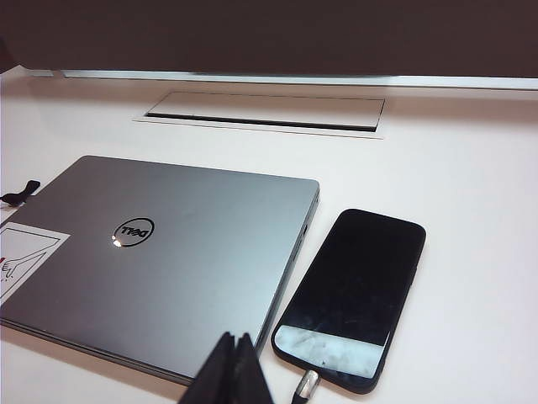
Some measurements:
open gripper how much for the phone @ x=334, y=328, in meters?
Looks like 0.078 meters.
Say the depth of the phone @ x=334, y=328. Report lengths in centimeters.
Its depth is about 28.2 centimeters.
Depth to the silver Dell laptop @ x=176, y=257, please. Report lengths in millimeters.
Depth: 346 millimeters.
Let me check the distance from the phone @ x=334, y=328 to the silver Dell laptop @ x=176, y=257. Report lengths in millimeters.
They're about 153 millimeters apart.
